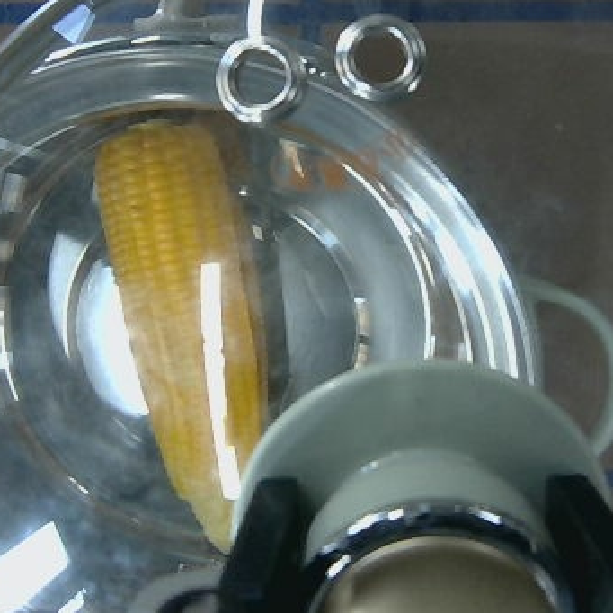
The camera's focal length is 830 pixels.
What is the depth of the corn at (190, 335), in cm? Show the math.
Real span ≈ 4.3 cm
Edges: (132, 348), (259, 320)
Apparent span = √((259 - 132)² + (348 - 320)²) = 130 px
Depth = focal length × real span / apparent span = 830 × 4.3 / 130 = 27.5 cm
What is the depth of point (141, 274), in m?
0.261
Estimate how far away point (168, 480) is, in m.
0.277
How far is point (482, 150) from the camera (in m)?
0.405
